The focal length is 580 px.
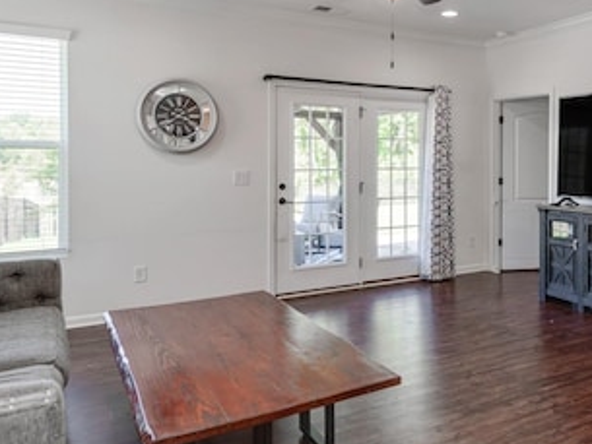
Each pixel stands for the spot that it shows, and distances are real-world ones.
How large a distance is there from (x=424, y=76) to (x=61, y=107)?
3372 millimetres

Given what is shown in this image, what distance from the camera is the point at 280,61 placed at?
5.43 meters

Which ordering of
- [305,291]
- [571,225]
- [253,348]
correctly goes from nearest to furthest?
[253,348], [571,225], [305,291]

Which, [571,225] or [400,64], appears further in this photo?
[400,64]

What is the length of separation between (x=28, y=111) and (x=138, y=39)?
98cm

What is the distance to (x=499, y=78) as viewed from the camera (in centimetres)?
613

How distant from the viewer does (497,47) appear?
6.11m

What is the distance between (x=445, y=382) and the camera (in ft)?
11.1

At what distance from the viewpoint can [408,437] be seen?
2766 mm

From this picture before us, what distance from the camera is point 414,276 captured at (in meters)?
6.22

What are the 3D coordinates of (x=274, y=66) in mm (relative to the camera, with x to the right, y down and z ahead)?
(-168, -1431, 5416)

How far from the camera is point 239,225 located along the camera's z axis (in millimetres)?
5420

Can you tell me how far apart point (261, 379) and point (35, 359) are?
3.33 ft

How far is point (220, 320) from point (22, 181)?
2.37 m

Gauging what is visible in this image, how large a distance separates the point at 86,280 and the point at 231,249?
3.75ft

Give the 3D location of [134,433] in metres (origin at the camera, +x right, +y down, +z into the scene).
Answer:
(-0.73, 1.00, 3.07)

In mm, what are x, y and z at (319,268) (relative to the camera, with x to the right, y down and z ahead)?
(258, 441, 5770)

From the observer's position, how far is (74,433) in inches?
123

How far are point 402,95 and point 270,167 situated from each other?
161 centimetres

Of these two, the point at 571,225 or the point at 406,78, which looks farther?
the point at 406,78

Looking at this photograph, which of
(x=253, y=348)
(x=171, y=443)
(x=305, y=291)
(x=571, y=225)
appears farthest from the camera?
(x=305, y=291)

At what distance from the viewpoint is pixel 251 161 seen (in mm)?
5400

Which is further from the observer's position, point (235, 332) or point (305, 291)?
point (305, 291)
